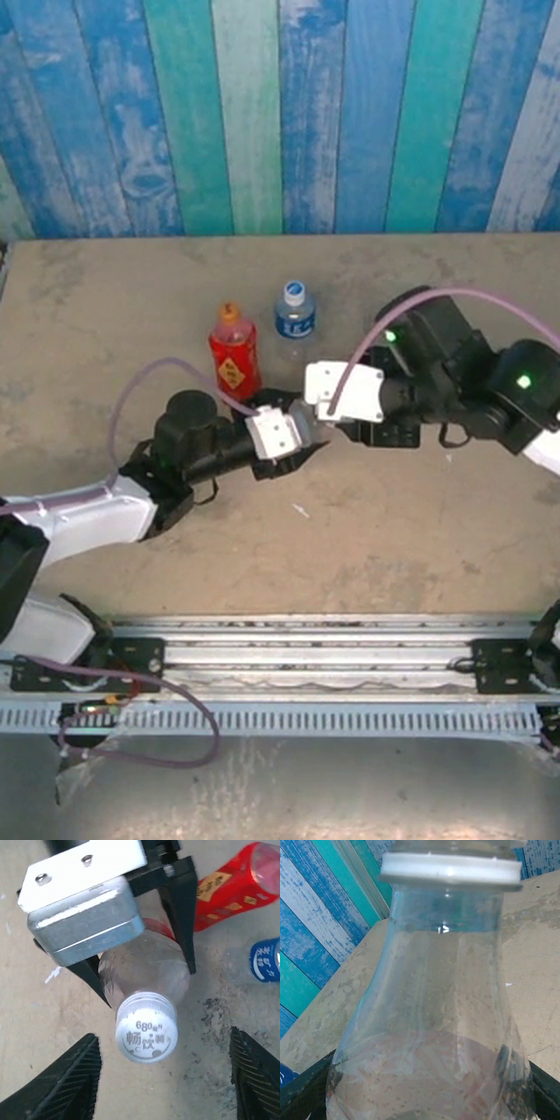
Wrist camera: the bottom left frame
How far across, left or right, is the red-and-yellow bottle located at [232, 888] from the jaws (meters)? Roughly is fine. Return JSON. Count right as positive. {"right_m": 0.08}
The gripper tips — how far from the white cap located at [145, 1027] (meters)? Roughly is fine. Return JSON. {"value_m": 0.03}
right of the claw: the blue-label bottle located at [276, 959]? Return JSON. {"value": true}
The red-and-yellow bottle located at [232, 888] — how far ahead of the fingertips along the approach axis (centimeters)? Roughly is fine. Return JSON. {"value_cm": 23}
